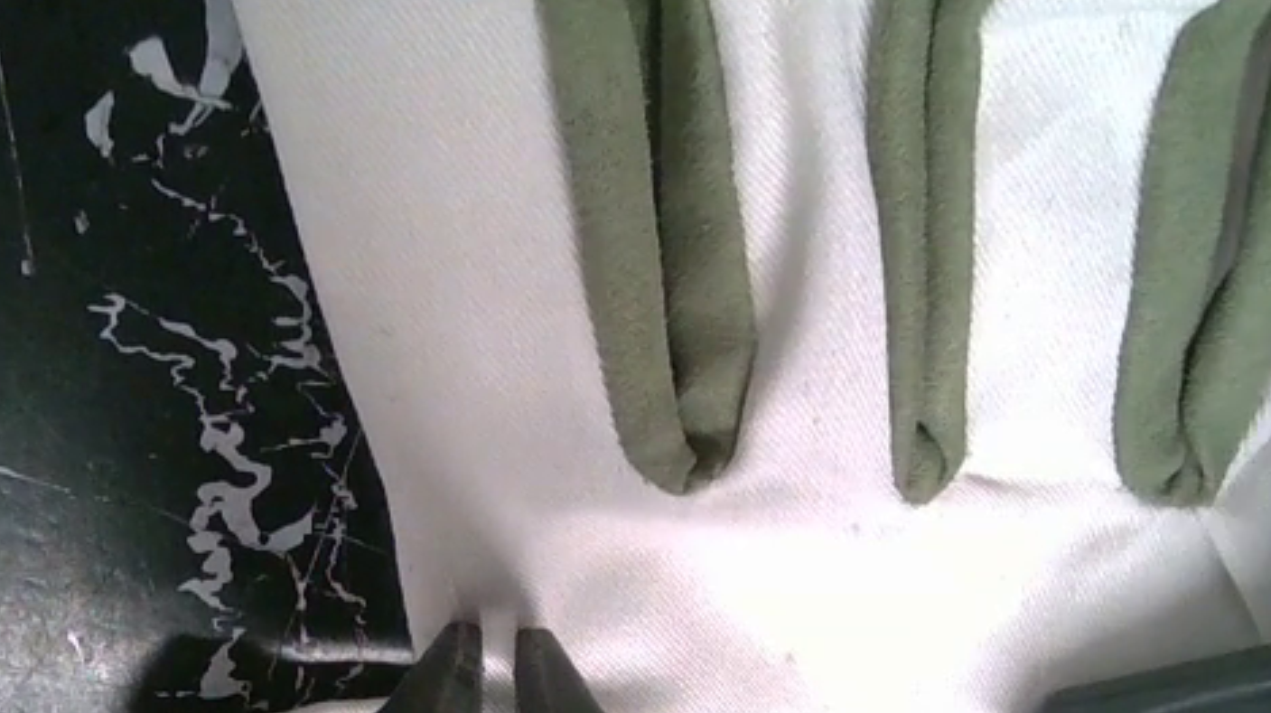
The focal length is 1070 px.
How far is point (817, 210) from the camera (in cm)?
12.6
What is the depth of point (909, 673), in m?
0.162
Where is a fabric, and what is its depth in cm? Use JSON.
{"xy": [624, 20], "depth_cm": 11.3}
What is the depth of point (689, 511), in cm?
14.5
